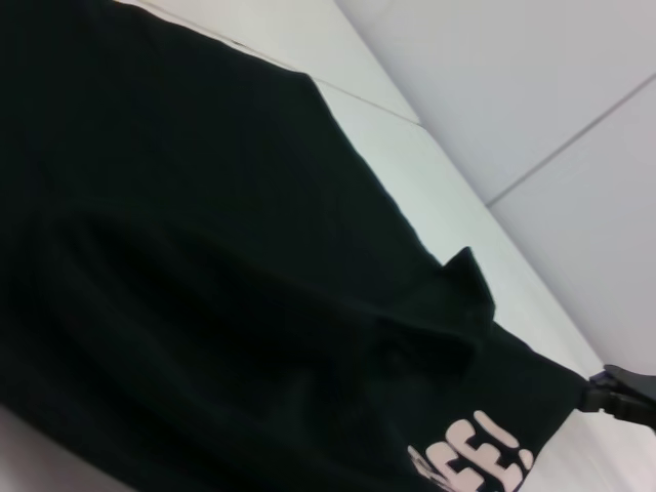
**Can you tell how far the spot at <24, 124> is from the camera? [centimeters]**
About 31.3 cm.

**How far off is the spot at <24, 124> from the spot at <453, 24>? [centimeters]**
About 84.2 cm.

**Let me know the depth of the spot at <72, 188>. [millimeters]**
About 306 mm.

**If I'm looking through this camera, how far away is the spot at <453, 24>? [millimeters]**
About 1012 mm.

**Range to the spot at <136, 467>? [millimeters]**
About 239 mm.

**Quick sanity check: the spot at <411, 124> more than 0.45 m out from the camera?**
Yes.

